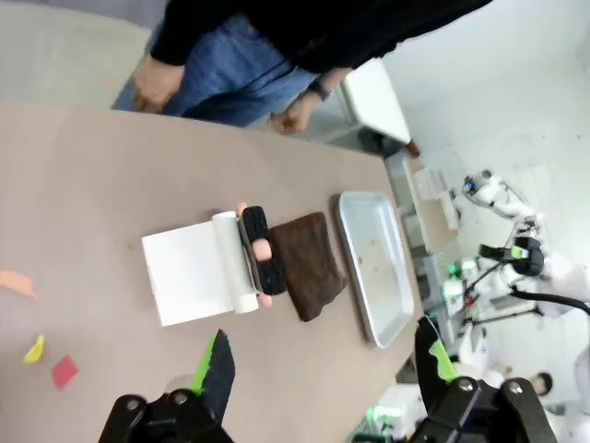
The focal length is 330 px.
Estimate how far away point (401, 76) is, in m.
3.006
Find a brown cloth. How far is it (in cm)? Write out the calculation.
Location: (300, 242)
Edge pixels: (293, 221), (324, 305)
Apparent span = √((324 - 293)² + (305 - 221)²) = 90 px
Physical span ≈ 15.7 cm
Distance = focal length × physical span / apparent span = 330 × 15.7 / 90 = 57.6 cm
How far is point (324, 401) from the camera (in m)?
0.531
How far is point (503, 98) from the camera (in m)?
3.053
